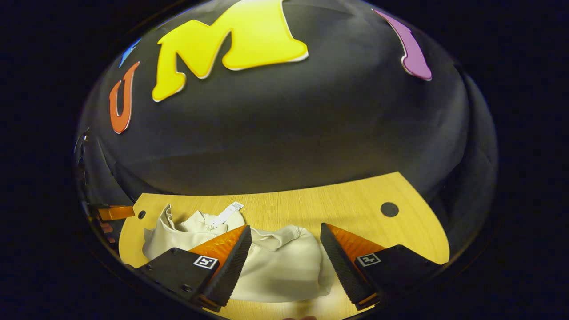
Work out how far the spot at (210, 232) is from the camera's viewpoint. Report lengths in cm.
27.3 centimeters
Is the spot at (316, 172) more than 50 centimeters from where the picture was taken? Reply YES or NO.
NO
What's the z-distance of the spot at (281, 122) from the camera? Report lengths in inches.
10.4 inches
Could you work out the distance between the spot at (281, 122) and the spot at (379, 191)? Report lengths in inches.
13.8 inches
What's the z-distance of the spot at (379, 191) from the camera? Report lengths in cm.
34.7 centimeters
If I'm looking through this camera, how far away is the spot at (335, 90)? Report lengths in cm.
22.0 centimeters
